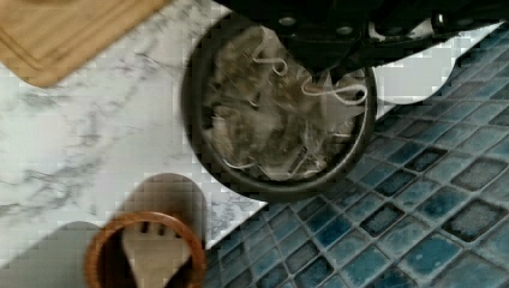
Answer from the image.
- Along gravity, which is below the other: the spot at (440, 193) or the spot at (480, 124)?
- The spot at (480, 124) is lower.
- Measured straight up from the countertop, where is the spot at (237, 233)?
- Its height is 0.0 cm.
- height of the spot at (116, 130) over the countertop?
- It's 0.0 cm up.
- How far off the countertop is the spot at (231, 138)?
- It's 15.0 cm up.
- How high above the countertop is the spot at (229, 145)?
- It's 14.8 cm up.
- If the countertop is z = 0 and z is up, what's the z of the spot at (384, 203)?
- It's 14.3 cm up.
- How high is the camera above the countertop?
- It's 42.3 cm up.
